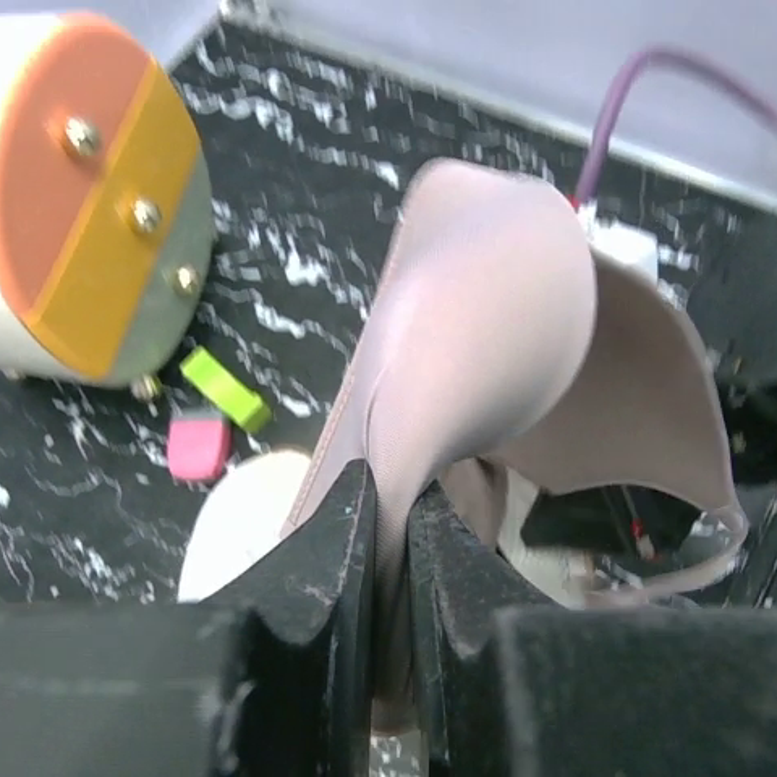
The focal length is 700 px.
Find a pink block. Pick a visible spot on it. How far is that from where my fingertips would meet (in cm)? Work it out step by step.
Where the fingertips would meet: at (394, 483), depth ~ 14.9 cm
Pink block: at (199, 436), depth ~ 53.4 cm
Ahead = object depth - fingertip depth = 53.4 - 14.9 = 38.5 cm
Right of the fingertips ~ -15.3 cm
Down from the fingertips ~ 1.3 cm
Straight-line distance = sqrt(ahead**2 + right**2 + down**2) = sqrt(38.5**2 + (-15.3)**2 + 1.3**2) = 41.4 cm
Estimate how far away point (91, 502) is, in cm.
54.5
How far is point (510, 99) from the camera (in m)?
0.667
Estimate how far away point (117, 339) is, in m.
0.484
